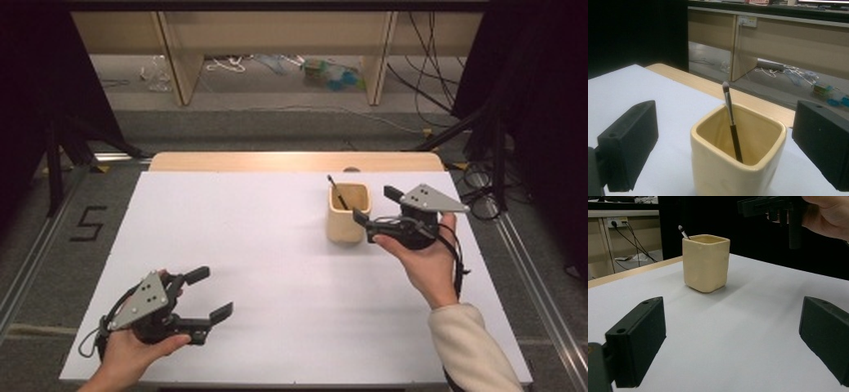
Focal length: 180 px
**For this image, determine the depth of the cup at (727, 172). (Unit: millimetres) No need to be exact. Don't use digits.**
one hundred sixty-three millimetres

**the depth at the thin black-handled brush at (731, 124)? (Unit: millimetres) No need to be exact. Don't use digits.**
two hundred nineteen millimetres

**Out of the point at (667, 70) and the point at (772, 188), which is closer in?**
the point at (772, 188)

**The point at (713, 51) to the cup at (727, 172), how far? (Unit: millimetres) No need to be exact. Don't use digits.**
two thousand three hundred twenty-one millimetres

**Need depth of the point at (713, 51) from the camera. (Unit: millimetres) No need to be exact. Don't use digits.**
two thousand three hundred seventy-nine millimetres

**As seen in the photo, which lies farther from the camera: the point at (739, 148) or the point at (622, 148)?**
the point at (739, 148)

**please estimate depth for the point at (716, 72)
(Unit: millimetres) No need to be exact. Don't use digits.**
one thousand nine hundred seventy-eight millimetres

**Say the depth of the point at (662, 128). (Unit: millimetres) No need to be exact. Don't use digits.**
three hundred forty millimetres

